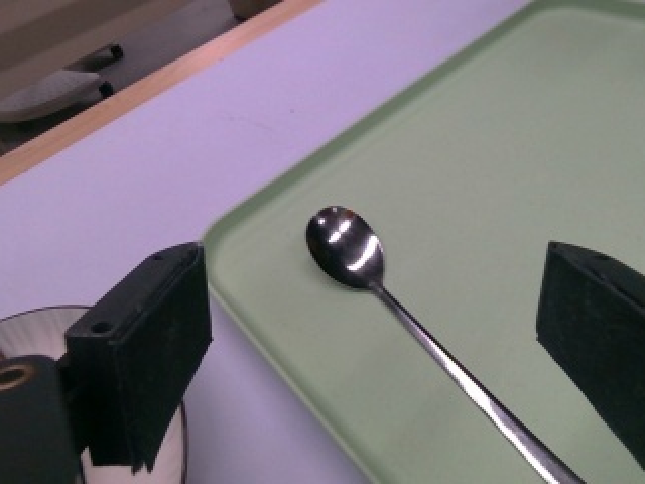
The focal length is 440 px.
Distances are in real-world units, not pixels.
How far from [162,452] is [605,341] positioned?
0.560 feet

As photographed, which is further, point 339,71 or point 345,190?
point 339,71

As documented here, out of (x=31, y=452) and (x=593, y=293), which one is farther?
(x=593, y=293)

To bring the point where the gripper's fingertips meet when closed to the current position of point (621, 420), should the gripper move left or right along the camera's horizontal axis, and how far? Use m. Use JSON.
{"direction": "right", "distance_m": 0.038}

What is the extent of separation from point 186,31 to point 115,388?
211.7 cm

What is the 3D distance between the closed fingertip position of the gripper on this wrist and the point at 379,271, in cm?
11.6

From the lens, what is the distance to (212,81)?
1.295ft

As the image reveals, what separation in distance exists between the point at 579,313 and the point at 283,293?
0.544 ft

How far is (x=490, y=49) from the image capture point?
34.1 cm

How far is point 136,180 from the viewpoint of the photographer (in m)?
0.322

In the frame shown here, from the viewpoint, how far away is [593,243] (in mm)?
214

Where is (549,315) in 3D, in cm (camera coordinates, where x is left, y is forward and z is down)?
(-4.7, 9.0, 1.5)

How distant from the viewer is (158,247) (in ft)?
0.897

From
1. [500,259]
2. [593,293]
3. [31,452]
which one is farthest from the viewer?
[500,259]

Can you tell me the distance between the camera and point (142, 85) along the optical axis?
0.461 m

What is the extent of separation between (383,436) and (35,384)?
14.5 centimetres

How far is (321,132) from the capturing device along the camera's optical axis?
317 millimetres

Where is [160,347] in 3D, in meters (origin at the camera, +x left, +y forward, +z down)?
(0.028, 0.076, 0.019)

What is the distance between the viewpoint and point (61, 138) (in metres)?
0.423

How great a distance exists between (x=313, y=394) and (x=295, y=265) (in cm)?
7.4

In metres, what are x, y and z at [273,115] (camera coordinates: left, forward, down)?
(0.039, 0.342, -0.099)

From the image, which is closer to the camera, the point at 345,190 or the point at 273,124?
the point at 345,190

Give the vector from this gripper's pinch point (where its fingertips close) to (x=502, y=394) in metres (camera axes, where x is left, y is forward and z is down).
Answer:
(-0.062, 0.066, 0.056)

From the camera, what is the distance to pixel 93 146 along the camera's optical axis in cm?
36.2

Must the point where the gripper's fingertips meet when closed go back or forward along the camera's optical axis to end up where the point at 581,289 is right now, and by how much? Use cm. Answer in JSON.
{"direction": "back", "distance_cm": 3.2}

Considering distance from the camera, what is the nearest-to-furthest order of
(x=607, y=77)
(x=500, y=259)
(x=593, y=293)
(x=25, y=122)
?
(x=593, y=293) → (x=500, y=259) → (x=607, y=77) → (x=25, y=122)

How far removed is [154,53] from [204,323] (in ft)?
6.532
